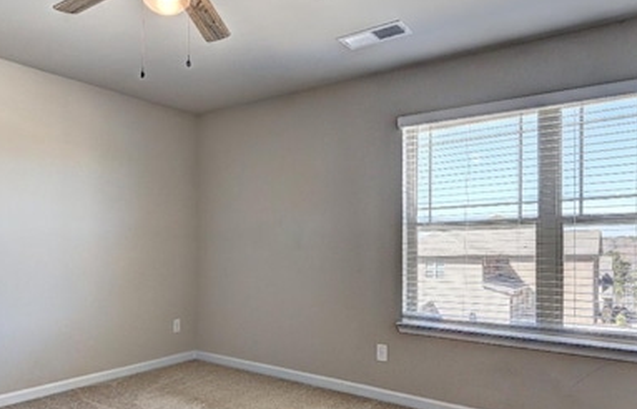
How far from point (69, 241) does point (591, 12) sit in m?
3.79

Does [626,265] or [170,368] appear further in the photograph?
[170,368]

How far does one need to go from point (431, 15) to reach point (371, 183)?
127 centimetres

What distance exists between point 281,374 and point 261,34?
2735 mm

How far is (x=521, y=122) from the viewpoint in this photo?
132 inches

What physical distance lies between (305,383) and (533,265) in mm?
1973

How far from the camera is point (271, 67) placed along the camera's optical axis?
3.66m

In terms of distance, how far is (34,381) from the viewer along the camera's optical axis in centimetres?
328

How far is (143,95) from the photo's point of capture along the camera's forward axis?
420 cm

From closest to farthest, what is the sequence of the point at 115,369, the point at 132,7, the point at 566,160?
the point at 132,7 < the point at 566,160 < the point at 115,369

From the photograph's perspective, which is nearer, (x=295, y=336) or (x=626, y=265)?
(x=626, y=265)

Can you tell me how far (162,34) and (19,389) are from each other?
270 centimetres

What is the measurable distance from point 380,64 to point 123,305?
9.43 feet

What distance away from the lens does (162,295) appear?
4367mm

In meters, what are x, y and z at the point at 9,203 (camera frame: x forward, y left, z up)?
(3.26, 2.25, 0.01)

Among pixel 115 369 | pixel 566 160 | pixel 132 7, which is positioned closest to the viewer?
pixel 132 7

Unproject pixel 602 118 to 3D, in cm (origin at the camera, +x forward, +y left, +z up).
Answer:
(311, -163, 48)

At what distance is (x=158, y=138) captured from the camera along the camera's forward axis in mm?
4458

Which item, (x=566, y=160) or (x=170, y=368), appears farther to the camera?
(x=170, y=368)

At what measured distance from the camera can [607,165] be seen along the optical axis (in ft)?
10.1

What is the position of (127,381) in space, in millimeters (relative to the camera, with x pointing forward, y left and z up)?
(3772, 1616, -1493)

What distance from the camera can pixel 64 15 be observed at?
271 centimetres

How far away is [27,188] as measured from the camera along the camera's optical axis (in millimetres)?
3382
